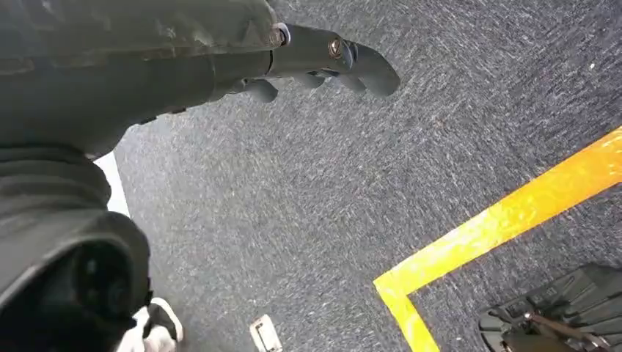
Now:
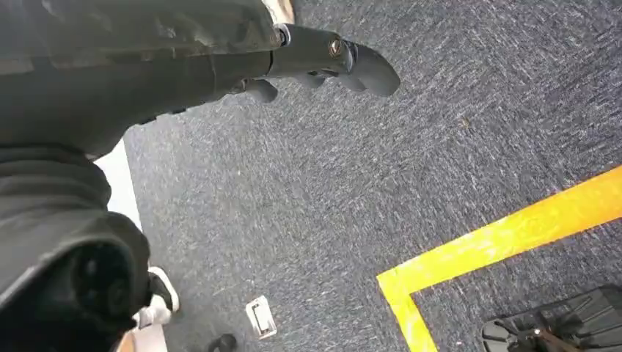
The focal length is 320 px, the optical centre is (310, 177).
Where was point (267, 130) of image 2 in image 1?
[257, 149]
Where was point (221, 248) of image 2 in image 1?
[222, 271]
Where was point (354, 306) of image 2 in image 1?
[355, 314]
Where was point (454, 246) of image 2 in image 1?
[443, 242]
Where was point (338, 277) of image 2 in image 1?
[337, 287]
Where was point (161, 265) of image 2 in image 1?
[164, 296]
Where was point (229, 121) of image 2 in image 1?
[221, 144]
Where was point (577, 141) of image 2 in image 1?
[542, 130]
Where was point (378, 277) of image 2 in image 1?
[375, 282]
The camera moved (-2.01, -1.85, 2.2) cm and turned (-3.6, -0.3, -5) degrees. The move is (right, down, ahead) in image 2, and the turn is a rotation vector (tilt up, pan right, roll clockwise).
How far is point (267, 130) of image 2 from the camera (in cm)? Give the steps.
In image 1: (257, 149)
Lens distortion: small
Corrected for the turn = (257, 149) rotated by (3.6, 0.3, 5) degrees = (262, 124)
Parallax in y = 124 - 130 = -6 px, too small to triangulate
Estimated depth ≈ 95.5 cm
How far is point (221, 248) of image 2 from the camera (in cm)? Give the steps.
In image 1: (222, 271)
Lens distortion: small
Corrected for the turn = (222, 271) rotated by (3.6, 0.3, 5) degrees = (218, 242)
Parallax in y = 242 - 248 = -6 px, too small to triangulate
Estimated depth ≈ 115.8 cm
